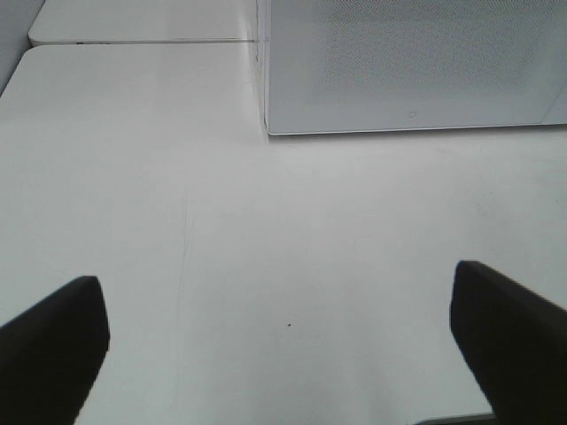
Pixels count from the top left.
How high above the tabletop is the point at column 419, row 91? It's 6.9 centimeters up.
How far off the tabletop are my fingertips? The drop is 24.7 centimeters.
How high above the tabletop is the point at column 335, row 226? It's 0.0 centimeters up.
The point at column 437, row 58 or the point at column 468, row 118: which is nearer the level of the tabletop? The point at column 468, row 118 is lower.
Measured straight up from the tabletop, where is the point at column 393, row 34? It's 14.0 centimeters up.
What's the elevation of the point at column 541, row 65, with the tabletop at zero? Its height is 9.8 centimeters.
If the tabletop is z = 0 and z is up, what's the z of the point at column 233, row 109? Its height is 0.0 centimeters.
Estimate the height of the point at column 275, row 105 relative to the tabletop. It's 6.0 centimeters up.
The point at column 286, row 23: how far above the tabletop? Its height is 15.7 centimeters.
